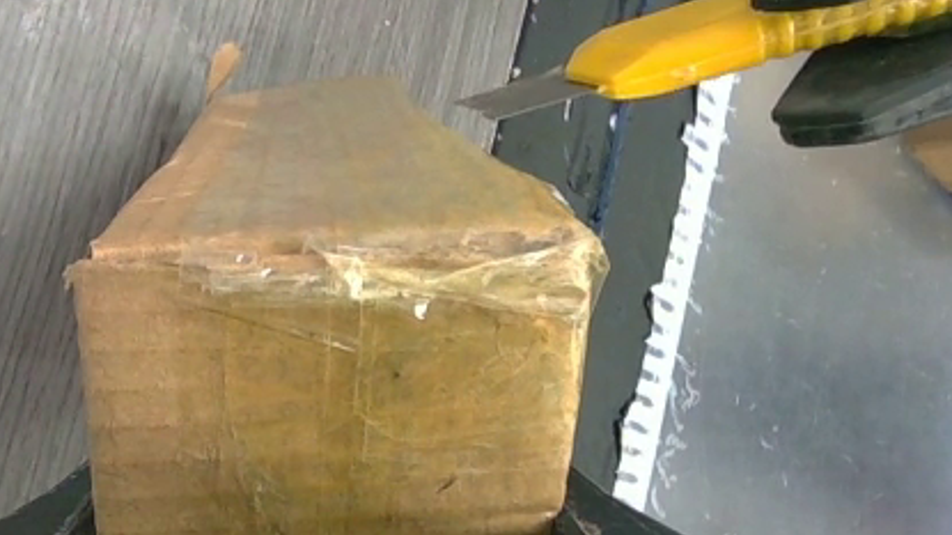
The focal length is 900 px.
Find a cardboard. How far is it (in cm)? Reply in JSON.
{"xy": [336, 306], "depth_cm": 8.9}
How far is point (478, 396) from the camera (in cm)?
9.4
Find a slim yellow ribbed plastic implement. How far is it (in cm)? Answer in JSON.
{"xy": [712, 35], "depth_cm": 13.2}
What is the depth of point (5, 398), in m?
0.242
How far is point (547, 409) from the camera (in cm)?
9.6
